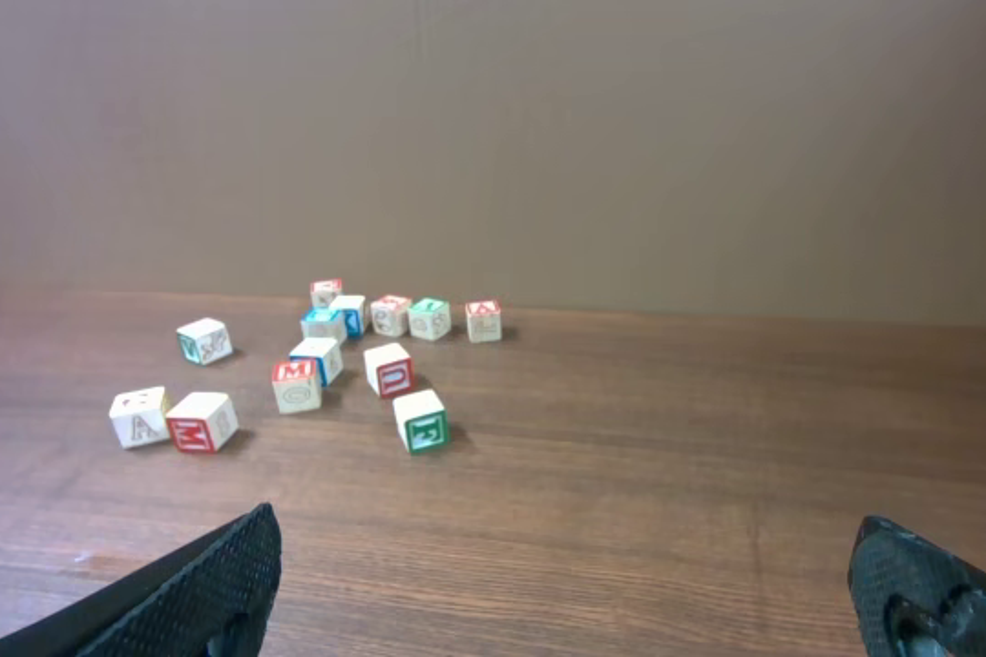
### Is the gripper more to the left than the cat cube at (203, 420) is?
No.

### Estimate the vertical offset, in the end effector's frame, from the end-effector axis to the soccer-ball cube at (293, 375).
Down 0.152 m.

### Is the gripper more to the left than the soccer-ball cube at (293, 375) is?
No.

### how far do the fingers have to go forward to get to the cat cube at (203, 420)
0.268 m.

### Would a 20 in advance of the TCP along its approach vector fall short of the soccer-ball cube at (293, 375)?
No.

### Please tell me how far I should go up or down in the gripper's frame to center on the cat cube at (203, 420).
Down 0.155 m.

